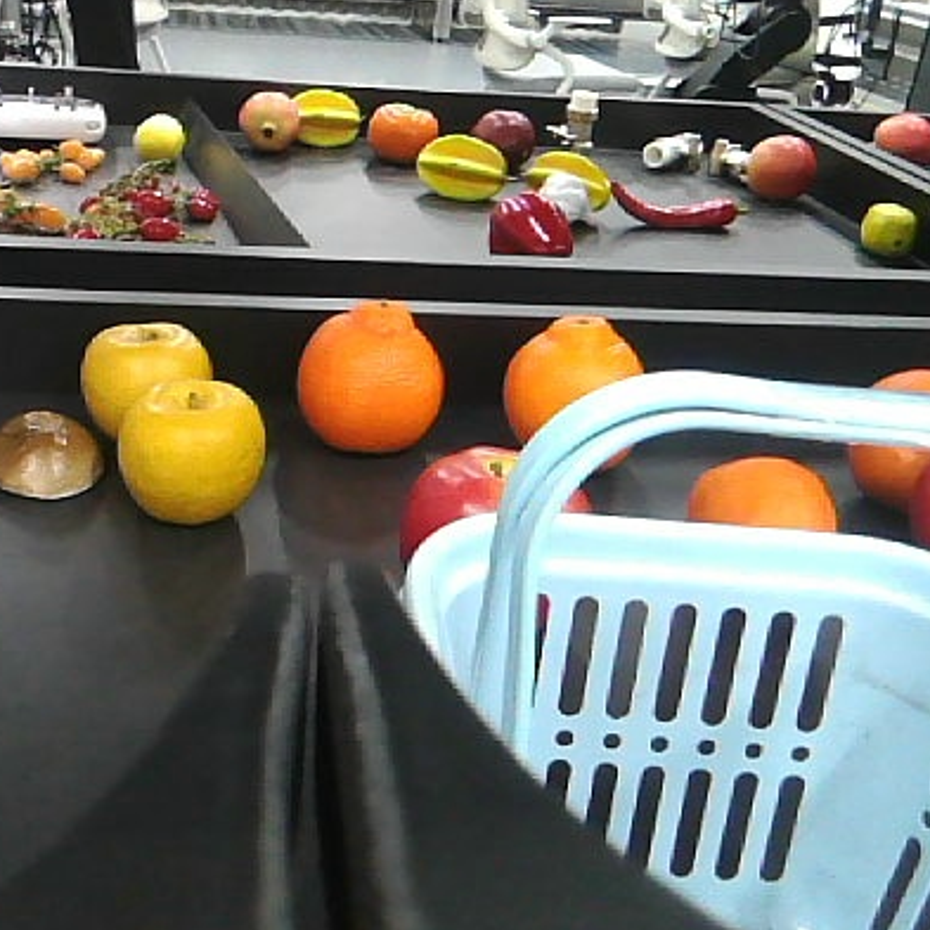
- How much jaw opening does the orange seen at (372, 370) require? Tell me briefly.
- Best guess: 3.7 inches.
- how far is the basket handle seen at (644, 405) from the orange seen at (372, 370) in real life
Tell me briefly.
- Looks like 18.9 inches.
